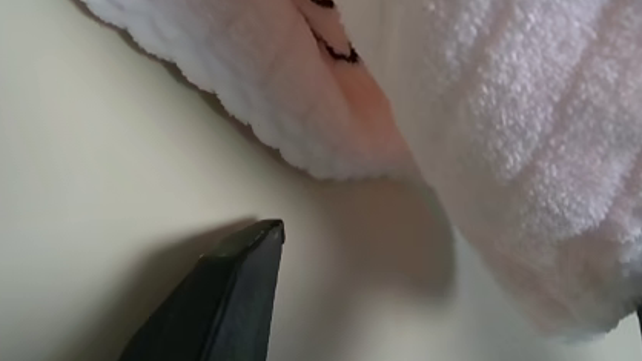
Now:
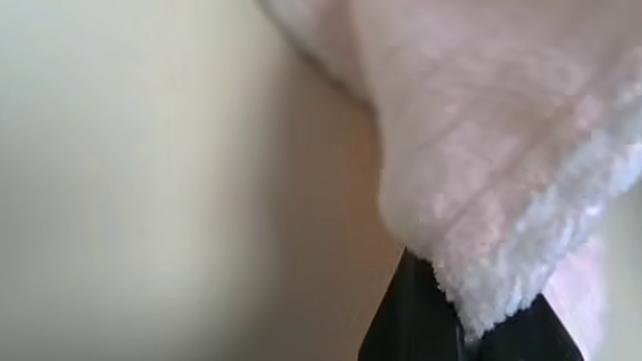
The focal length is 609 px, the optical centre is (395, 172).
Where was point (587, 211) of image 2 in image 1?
moved
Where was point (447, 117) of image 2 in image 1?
moved
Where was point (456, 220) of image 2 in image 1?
moved
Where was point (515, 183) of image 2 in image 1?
moved
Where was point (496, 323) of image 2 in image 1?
moved
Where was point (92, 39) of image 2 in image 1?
out of view
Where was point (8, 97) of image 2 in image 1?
out of view
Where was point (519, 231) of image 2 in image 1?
moved
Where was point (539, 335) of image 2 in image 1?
on the gripper
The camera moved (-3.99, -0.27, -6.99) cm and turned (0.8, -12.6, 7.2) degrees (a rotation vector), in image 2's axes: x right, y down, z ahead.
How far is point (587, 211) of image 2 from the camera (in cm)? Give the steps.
In image 1: it moved, so can't triangulate
Depth ≈ 8.8 cm
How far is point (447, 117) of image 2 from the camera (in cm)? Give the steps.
In image 1: it moved, so can't triangulate
Depth ≈ 10.3 cm
